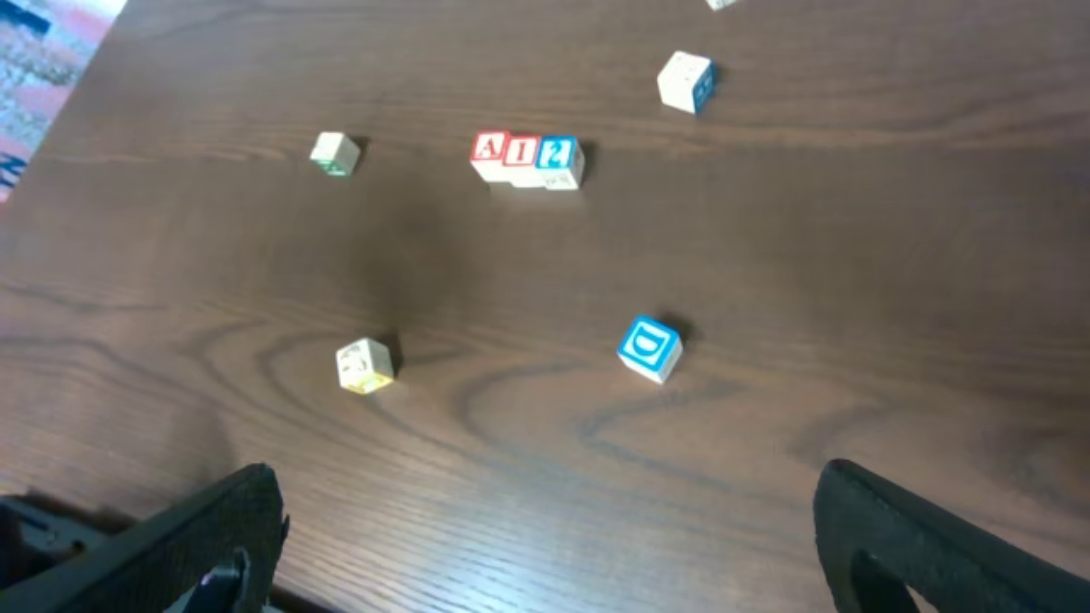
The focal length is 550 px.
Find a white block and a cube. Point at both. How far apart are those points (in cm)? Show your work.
White block: at (489, 143), depth ≈ 45.8 cm
Cube: at (365, 365), depth ≈ 41.9 cm
Difference in the image plane ≈ 20.1 cm
Depth difference = 45.8 - 41.9 = 3.9 cm
Straight-line distance = √(difference in the image plane² + depth difference²) = √(20.1² + 3.9²) = 20.5 cm
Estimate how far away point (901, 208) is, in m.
0.357
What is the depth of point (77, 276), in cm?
64.5
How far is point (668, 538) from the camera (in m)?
0.333
